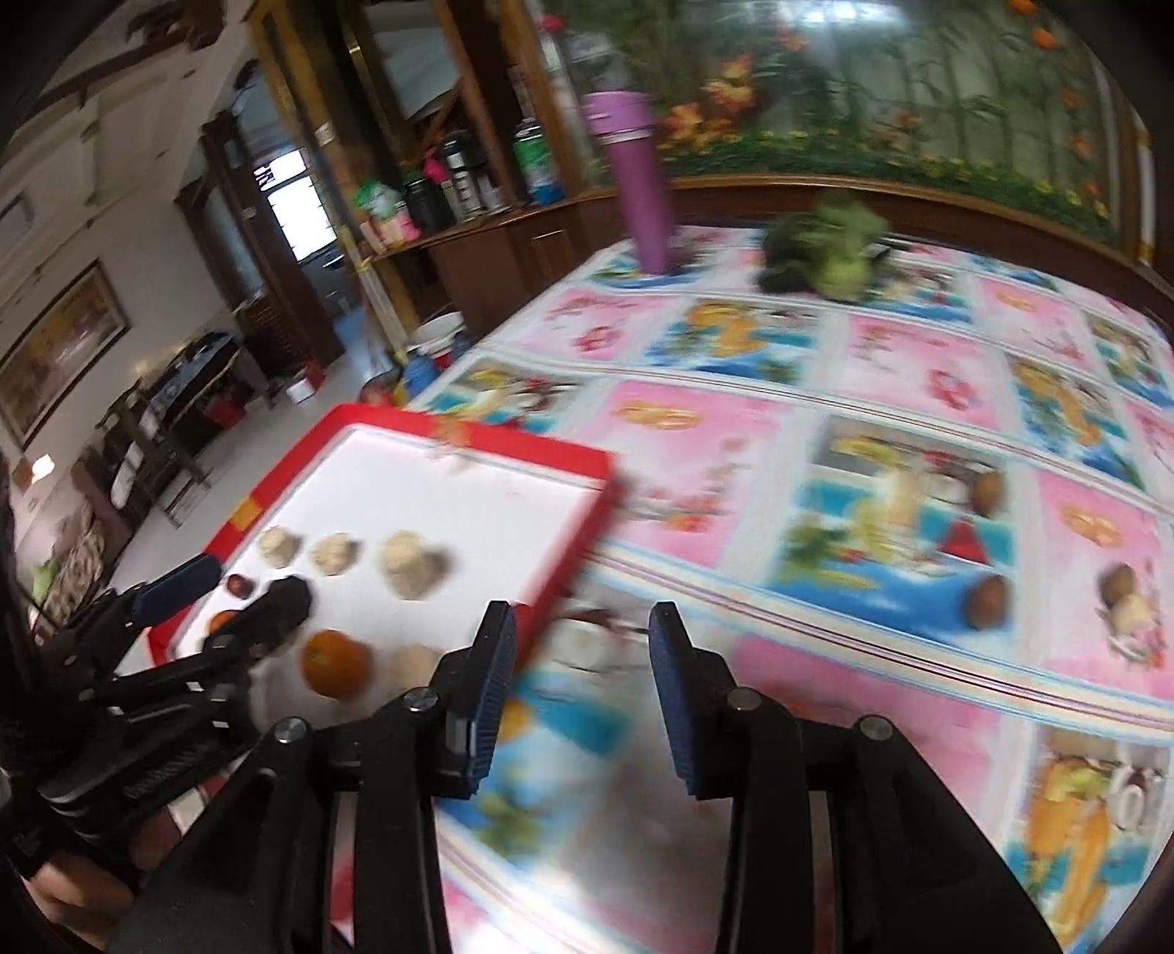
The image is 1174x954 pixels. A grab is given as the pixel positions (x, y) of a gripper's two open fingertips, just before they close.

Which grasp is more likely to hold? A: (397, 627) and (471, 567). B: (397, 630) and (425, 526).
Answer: B

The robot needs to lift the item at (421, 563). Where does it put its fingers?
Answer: [[382, 605], [450, 546]]

